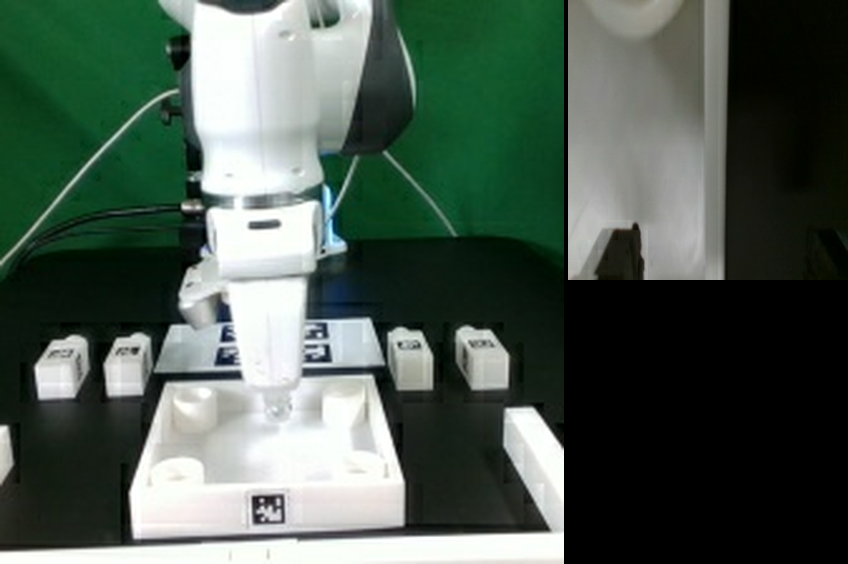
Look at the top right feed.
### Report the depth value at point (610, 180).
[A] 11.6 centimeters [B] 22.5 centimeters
[A]

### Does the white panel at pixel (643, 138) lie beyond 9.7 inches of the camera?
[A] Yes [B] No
[B]

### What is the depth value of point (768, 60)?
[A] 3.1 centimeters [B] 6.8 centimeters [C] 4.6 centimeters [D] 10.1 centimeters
[D]

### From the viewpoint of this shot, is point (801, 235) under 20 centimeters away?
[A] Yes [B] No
[A]

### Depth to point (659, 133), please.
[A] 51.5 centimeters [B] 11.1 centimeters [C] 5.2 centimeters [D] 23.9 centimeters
[B]

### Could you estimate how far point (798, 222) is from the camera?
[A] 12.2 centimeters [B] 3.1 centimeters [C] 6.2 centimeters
[A]

